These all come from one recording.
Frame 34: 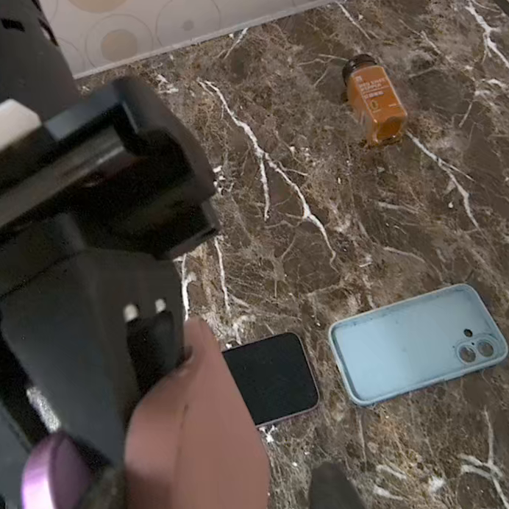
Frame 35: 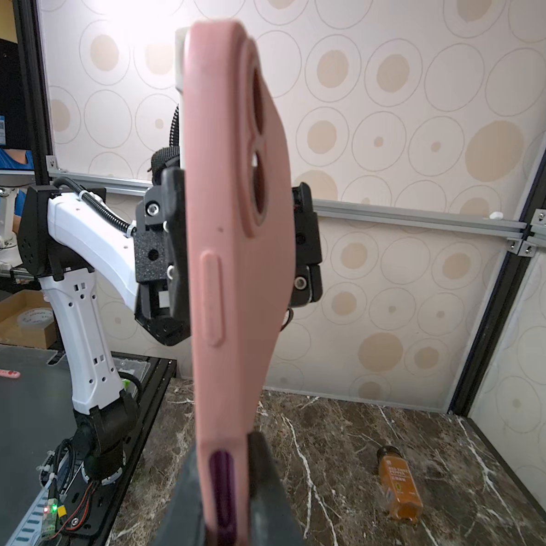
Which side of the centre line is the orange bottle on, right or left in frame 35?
right
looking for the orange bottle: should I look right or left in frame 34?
right
